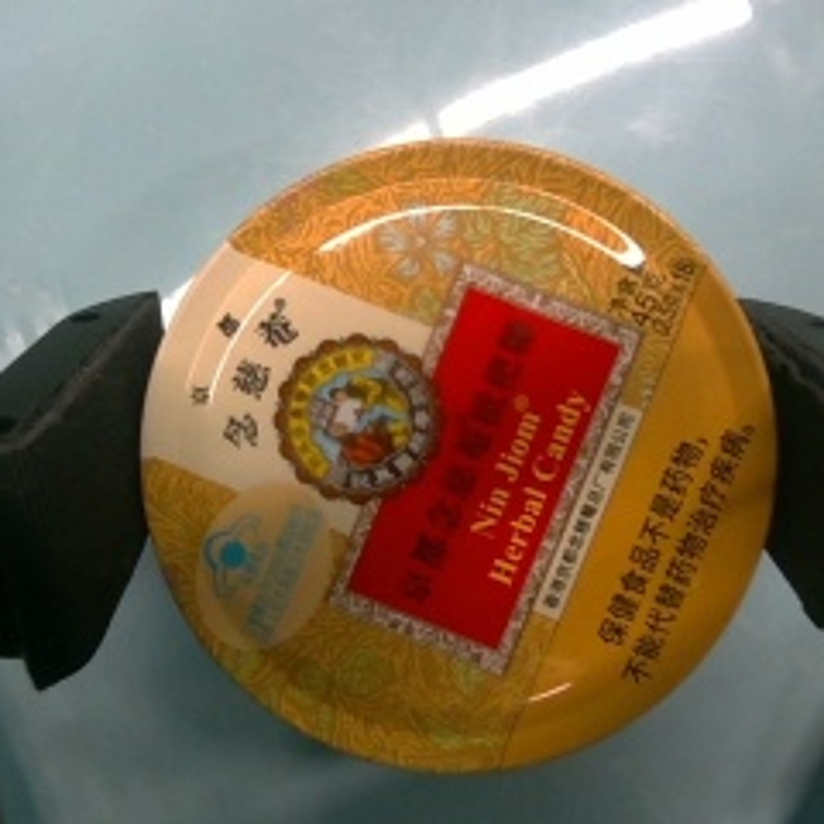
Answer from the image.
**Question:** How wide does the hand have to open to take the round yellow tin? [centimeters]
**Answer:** About 6.5 cm, judging by the image.

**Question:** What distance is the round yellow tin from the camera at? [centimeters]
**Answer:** 7.5 cm or so.

